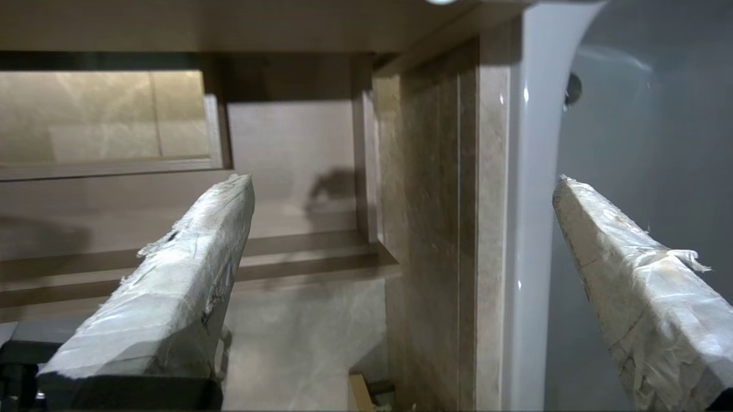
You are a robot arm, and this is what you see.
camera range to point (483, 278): 60.3 centimetres
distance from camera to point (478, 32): 51.1 centimetres
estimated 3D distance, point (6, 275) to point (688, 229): 137.4 centimetres
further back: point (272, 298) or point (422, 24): point (272, 298)
